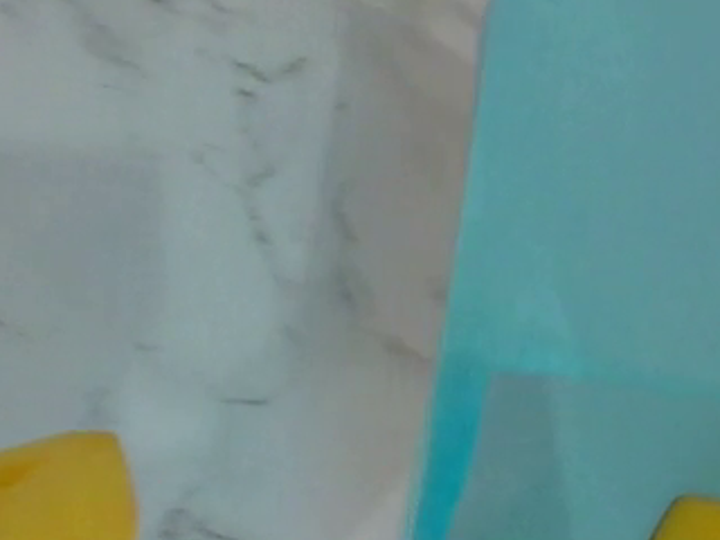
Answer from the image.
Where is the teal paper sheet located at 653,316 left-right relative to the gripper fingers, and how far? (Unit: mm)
40 right
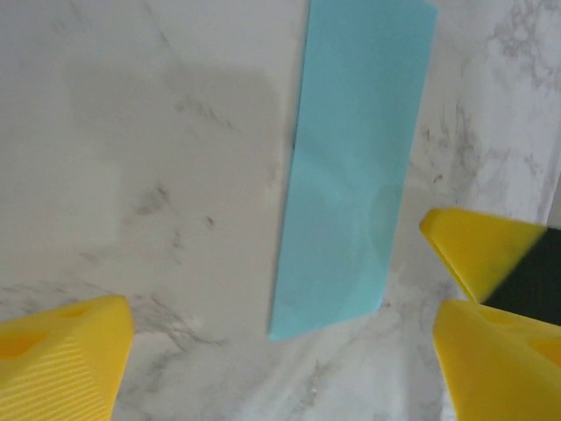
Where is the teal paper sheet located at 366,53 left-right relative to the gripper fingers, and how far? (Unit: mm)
44 right
